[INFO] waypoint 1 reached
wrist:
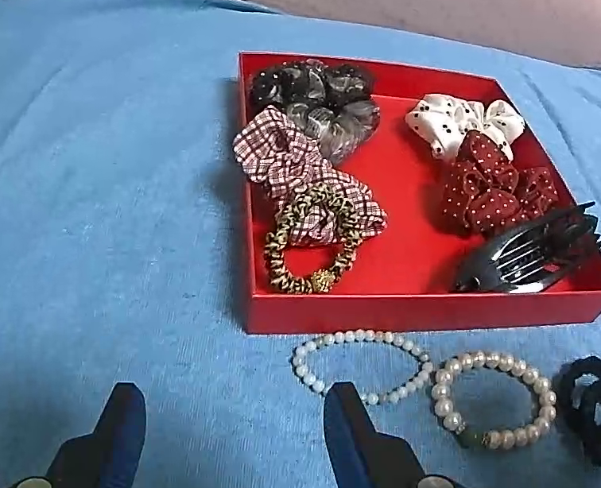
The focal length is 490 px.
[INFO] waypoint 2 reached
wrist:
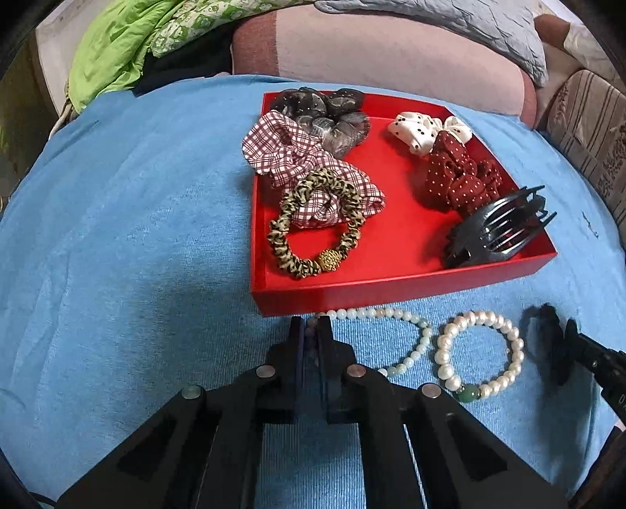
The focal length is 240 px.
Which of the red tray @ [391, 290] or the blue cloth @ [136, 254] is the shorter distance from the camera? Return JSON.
{"estimate": "red tray"}
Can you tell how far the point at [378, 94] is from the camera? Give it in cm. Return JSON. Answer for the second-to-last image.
{"estimate_cm": 41.5}
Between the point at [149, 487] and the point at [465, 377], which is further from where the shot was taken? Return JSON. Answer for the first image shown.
{"estimate": "point at [465, 377]"}
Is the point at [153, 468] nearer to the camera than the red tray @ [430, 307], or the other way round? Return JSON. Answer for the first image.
{"estimate": "point at [153, 468]"}
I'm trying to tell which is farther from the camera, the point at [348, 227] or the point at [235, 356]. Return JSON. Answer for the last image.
{"estimate": "point at [348, 227]"}
